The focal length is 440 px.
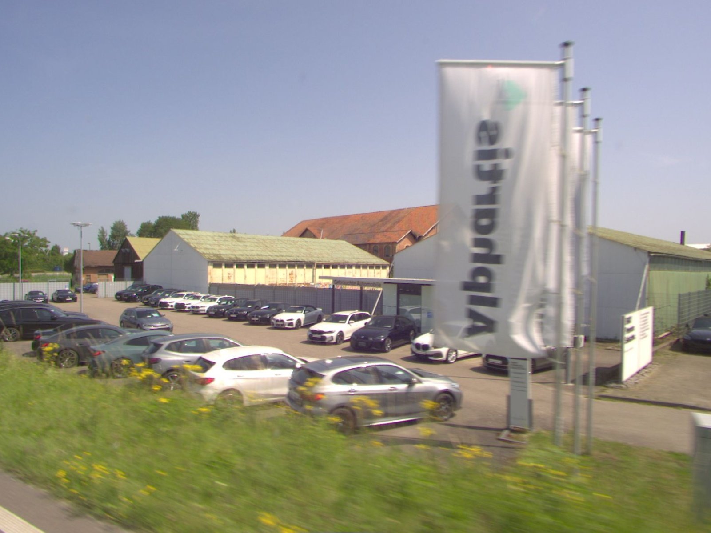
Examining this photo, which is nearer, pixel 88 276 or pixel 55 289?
pixel 55 289

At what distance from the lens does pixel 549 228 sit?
17.9 ft

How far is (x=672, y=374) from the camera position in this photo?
15.3 m

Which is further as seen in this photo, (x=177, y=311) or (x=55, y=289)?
(x=55, y=289)

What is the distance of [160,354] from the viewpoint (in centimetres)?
1230

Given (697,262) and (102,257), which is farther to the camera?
(102,257)

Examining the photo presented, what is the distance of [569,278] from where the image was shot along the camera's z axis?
6.77 meters

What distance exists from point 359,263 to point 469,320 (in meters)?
55.1

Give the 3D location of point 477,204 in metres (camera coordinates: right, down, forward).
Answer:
(1.55, -0.75, 5.62)

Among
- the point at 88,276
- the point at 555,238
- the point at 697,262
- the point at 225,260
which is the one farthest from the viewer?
the point at 88,276

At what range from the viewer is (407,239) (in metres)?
68.8

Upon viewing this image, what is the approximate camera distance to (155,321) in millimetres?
24521

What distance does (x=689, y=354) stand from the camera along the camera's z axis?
18707 mm

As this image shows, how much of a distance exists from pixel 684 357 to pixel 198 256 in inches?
1684

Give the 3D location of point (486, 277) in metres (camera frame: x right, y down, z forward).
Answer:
(1.70, 0.14, 5.72)

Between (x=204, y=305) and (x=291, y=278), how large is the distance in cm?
1738

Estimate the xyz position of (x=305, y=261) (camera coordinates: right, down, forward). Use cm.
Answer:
(-633, -60, 5449)

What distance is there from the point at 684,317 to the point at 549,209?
2223 centimetres

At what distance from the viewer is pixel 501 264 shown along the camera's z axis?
5619 millimetres

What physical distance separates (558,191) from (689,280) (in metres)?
29.8

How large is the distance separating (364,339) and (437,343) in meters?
14.0

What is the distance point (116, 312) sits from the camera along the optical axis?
36971mm

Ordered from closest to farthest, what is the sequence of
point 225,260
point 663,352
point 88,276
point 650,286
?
point 663,352, point 650,286, point 225,260, point 88,276
